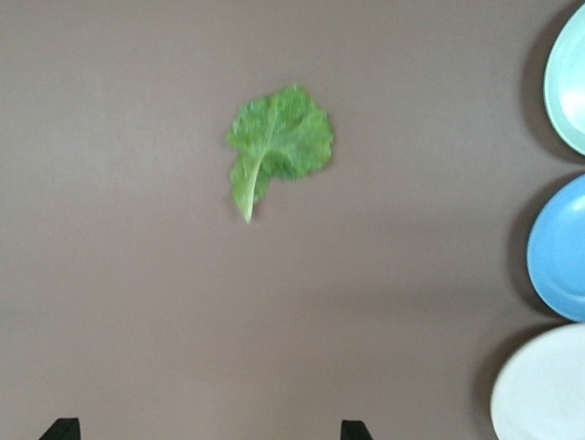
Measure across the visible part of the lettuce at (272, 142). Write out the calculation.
Actual span ~ 13.8 cm
Opposite edges: (230, 174), (320, 108)
Apparent span = sqrt((320 - 230)**2 + (174 - 108)**2) = 112 px
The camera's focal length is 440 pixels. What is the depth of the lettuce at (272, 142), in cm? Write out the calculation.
Depth = focal length * actual span / apparent span = 440 * 13.8 / 112 = 54.2 cm
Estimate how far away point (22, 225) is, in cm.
61.2
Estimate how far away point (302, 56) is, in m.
0.540
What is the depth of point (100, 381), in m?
0.659
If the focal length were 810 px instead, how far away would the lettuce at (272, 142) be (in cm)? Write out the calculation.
Depth = focal length * actual span / apparent span = 810 * 13.8 / 112 = 99.8 cm
